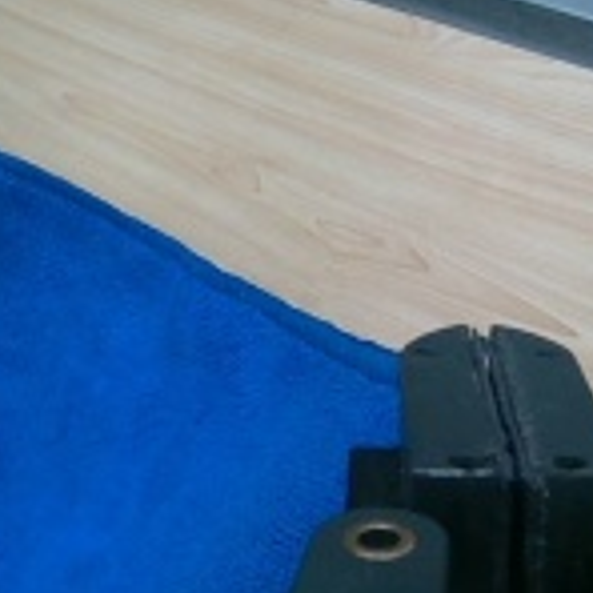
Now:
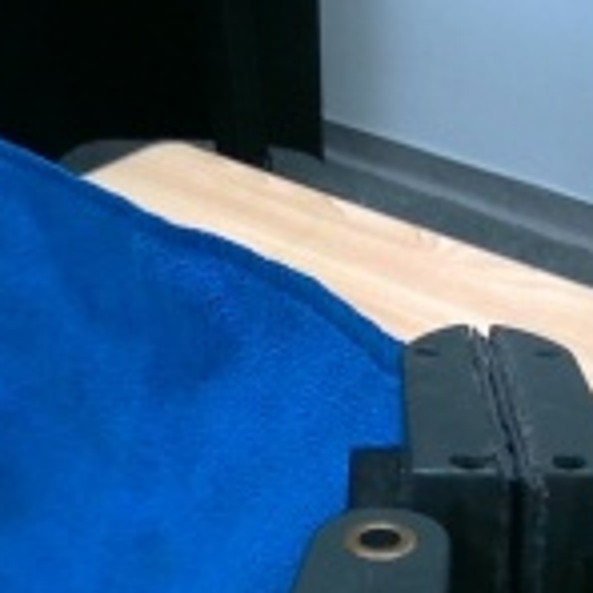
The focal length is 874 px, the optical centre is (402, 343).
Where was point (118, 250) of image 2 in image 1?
moved
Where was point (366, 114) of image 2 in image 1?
out of view
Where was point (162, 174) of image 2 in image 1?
out of view
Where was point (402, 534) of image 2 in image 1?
on the gripper
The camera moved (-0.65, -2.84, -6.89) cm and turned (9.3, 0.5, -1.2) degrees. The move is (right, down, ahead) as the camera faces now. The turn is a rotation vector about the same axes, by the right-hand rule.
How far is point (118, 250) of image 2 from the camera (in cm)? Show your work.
Match in image 1: it moved, so can't triangulate
Depth ≈ 22.9 cm
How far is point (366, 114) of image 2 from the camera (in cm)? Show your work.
Match in image 1: out of view, so can't triangulate
Depth ≈ 200.1 cm
